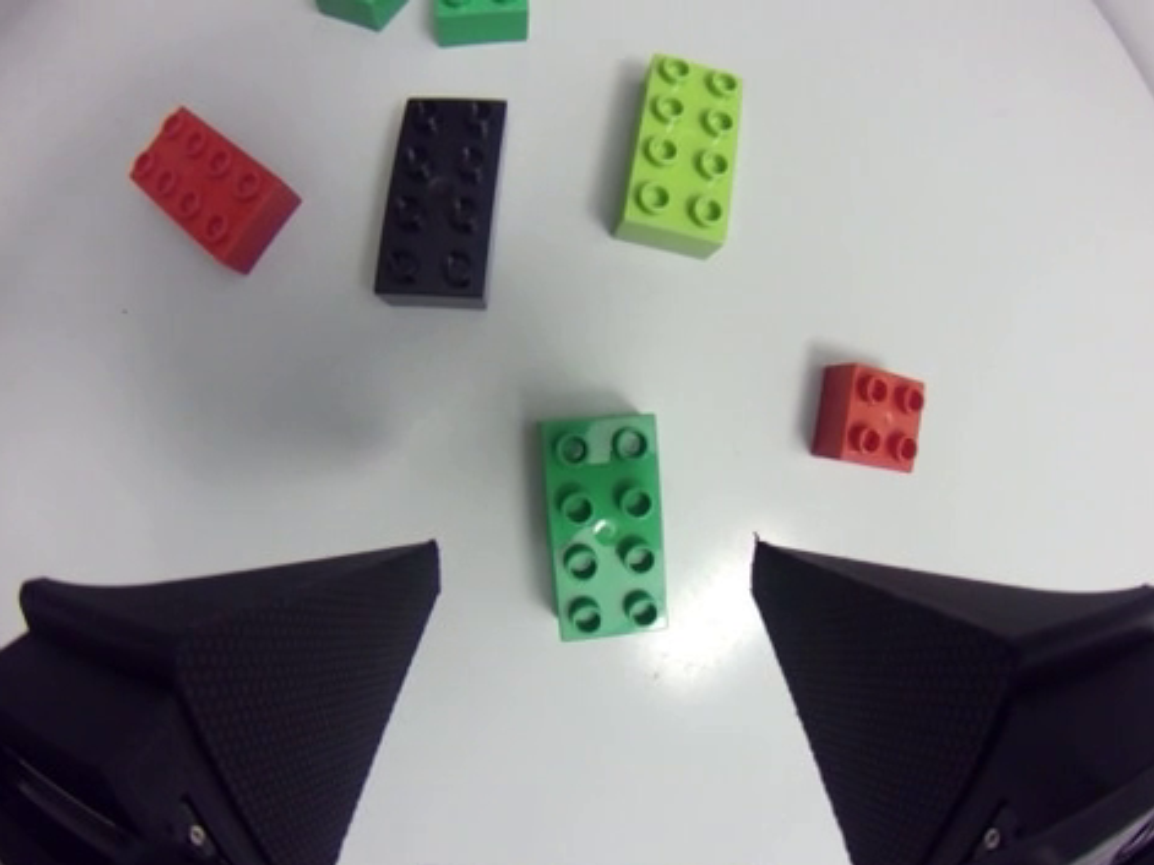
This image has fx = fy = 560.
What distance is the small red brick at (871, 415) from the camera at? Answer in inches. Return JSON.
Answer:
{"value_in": 6.4}
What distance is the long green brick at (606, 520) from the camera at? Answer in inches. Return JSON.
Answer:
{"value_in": 5.9}
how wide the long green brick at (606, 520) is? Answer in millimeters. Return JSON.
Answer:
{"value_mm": 31}
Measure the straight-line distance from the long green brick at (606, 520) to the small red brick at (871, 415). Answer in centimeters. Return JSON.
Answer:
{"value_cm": 9.0}
